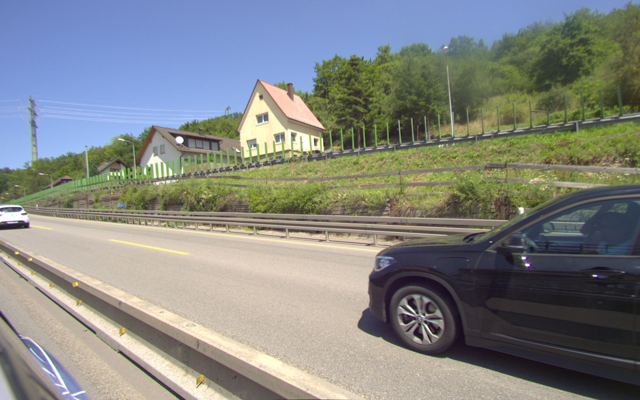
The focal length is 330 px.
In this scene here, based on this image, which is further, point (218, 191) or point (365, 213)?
point (218, 191)

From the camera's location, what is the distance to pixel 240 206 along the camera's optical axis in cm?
1772

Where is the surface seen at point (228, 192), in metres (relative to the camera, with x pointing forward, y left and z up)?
(18.53, 4.82, 0.33)

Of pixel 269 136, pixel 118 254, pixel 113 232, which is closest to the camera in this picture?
pixel 118 254

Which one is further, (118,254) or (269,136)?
(269,136)

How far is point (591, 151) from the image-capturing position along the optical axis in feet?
41.9

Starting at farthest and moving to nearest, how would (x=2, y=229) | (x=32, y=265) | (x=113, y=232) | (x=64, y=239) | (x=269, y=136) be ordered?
(x=269, y=136) > (x=2, y=229) > (x=113, y=232) > (x=64, y=239) > (x=32, y=265)

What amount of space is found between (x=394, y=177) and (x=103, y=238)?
43.0ft

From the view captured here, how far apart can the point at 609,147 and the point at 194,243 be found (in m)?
15.9

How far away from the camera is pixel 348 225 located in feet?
35.9

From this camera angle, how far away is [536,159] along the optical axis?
465 inches

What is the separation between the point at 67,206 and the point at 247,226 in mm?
31619

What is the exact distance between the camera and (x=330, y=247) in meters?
10.3

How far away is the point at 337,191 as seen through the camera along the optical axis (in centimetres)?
1397

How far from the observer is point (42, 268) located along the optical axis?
5.78m

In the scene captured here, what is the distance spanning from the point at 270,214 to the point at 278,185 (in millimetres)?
4843

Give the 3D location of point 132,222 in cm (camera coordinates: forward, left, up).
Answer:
(2240, 1229, -153)

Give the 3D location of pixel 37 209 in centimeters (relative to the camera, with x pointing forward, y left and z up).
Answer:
(4133, 3449, -128)

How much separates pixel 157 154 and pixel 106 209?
22.8 meters

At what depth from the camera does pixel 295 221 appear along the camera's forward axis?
12444 mm

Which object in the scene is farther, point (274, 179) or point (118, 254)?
point (274, 179)

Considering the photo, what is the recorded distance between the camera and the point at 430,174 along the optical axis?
47.8ft

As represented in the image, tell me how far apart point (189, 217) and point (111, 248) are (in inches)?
250
